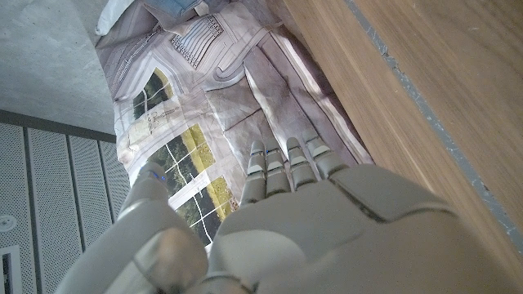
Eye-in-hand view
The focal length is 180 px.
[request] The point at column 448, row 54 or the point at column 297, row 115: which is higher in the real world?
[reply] The point at column 297, row 115
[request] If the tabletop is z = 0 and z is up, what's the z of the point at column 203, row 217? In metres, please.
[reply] ~0.523 meters
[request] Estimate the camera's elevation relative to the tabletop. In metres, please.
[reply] ~0.188 meters
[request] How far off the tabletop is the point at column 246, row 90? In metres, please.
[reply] ~0.248 meters
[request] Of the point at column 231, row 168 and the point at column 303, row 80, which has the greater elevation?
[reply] The point at column 231, row 168
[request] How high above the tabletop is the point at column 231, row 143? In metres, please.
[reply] ~0.351 meters
